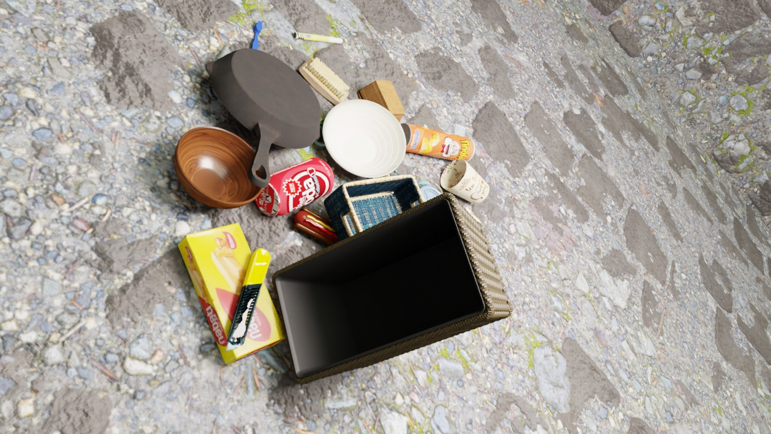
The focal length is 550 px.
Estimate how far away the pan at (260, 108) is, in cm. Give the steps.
Edges: (215, 60), (265, 186)
Physical size across the line of sight ~ 24.2 cm
Size in the image = sqrt((265 - 215)**2 + (186 - 60)**2) = 136 px
Distance from the camera = focal length * physical size / size in the image = 550 * 24.2 / 136 = 97.9 cm
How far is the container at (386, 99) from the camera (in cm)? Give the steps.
Edges: (359, 89), (404, 115)
Physical size across the line of sight ~ 11.6 cm
Size in the image = sqrt((404 - 359)**2 + (115 - 89)**2) = 52 px
Distance from the camera = focal length * physical size / size in the image = 550 * 11.6 / 52 = 122.7 cm
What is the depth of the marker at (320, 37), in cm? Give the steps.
Edges: (292, 35), (343, 41)
Physical size across the line of sight ~ 11.6 cm
Size in the image = sqrt((343 - 292)**2 + (41 - 35)**2) = 51 px
Distance from the camera = focal length * physical size / size in the image = 550 * 11.6 / 51 = 125.1 cm
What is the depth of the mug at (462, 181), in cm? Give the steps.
Edges: (443, 170), (489, 193)
Physical size across the line of sight ~ 12.3 cm
Size in the image = sqrt((489 - 443)**2 + (193 - 170)**2) = 51 px
Distance from the camera = focal length * physical size / size in the image = 550 * 12.3 / 51 = 132.6 cm
